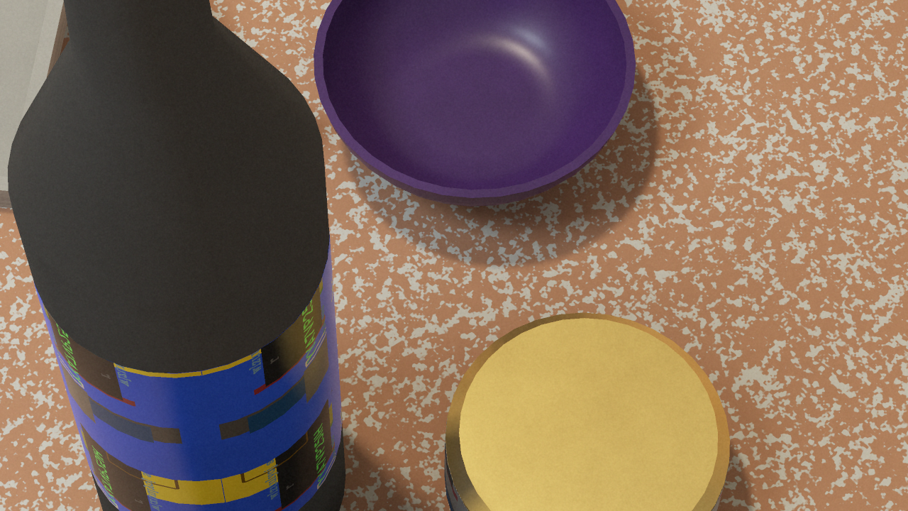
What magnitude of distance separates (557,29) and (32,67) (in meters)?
0.179

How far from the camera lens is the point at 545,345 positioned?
0.713 m

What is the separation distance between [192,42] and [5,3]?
1.064ft

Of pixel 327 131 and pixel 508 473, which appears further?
pixel 327 131

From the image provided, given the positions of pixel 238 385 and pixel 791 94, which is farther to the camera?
pixel 791 94

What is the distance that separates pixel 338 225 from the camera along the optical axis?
77.2cm

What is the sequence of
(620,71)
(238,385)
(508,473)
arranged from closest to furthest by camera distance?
(238,385)
(508,473)
(620,71)

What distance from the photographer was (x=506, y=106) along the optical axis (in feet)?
2.595

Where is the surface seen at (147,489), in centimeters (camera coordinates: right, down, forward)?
(-8.4, 6.4, 64.7)

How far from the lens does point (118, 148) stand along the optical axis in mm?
521

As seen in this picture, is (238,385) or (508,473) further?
(508,473)

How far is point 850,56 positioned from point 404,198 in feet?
0.534

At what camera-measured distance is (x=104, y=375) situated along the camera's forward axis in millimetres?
589

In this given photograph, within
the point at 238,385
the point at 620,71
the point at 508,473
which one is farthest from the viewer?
the point at 620,71

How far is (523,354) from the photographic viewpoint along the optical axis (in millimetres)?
711

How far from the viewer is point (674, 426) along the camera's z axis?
700 mm

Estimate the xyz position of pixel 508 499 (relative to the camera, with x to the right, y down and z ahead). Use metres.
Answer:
(0.016, 0.071, 0.688)

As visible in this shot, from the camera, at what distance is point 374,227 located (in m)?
0.772

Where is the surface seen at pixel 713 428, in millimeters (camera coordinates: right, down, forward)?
(77, 51, 700)

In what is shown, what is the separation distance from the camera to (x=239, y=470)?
0.635 m

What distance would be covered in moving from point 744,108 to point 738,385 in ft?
0.343

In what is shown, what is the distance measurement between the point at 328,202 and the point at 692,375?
5.62 inches

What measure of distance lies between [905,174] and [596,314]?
0.132m
